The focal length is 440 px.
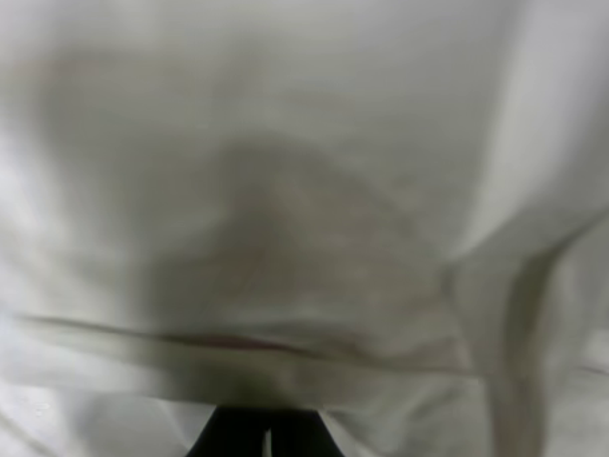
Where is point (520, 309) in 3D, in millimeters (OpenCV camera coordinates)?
(47, 18, 98)

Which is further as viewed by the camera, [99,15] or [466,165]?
[466,165]

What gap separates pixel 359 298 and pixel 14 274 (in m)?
0.057

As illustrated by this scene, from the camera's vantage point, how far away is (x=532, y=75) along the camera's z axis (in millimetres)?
75

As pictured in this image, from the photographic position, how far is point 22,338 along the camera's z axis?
0.214ft

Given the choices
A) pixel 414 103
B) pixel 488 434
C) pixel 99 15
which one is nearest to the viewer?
pixel 99 15

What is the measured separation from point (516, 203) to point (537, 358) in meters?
0.035

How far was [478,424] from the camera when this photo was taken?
0.093 m

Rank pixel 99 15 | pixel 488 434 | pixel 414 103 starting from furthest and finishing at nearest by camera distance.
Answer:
pixel 488 434 > pixel 414 103 > pixel 99 15

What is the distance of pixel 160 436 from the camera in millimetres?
92

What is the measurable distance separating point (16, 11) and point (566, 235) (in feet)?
0.336

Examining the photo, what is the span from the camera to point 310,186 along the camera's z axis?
0.250 ft

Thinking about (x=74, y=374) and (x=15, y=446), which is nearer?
(x=74, y=374)

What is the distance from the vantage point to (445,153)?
82 mm

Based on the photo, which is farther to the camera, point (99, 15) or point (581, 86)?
point (581, 86)

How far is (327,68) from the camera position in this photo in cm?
6.7

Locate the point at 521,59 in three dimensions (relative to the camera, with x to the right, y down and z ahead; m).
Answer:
(0.035, -0.028, 0.073)

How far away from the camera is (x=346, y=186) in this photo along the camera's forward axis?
0.079 m

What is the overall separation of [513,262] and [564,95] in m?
0.035

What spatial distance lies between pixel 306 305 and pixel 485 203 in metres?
0.043

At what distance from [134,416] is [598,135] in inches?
4.23

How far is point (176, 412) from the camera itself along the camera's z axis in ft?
0.294

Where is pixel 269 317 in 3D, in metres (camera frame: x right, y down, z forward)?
(-0.006, 0.015, 0.073)
